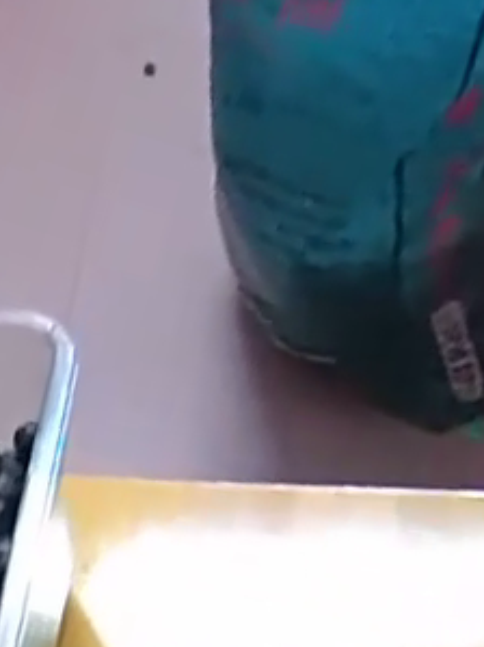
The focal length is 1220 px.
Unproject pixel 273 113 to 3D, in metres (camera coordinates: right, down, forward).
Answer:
(0.024, -0.162, 0.960)

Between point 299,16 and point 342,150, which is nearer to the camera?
point 299,16

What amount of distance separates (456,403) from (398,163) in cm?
30.0

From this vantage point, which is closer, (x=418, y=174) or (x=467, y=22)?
(x=467, y=22)

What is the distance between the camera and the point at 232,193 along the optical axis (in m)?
1.025

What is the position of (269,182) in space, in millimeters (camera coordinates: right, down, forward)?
(22, -114, 1009)

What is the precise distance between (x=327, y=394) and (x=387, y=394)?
0.060 meters

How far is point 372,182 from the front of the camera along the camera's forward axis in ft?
3.243

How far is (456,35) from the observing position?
2.840 ft

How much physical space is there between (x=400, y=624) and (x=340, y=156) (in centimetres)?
49.1

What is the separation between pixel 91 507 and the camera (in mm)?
546

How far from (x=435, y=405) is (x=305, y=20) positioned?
45.1 centimetres

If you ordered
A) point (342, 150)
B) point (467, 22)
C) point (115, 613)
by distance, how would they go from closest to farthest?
point (115, 613), point (467, 22), point (342, 150)

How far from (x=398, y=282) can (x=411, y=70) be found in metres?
0.204

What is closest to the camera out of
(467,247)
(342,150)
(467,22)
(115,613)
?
(115,613)

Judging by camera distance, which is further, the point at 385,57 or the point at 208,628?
the point at 385,57

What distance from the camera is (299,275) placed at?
1047 mm

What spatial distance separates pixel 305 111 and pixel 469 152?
0.145m

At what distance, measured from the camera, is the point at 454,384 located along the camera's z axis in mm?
1174

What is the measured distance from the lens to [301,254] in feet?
3.372

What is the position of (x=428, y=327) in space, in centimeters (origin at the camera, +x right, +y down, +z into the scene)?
(17.6, 0.5, 115.7)

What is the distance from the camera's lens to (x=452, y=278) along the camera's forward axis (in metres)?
1.100

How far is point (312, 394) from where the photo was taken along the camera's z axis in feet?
3.898
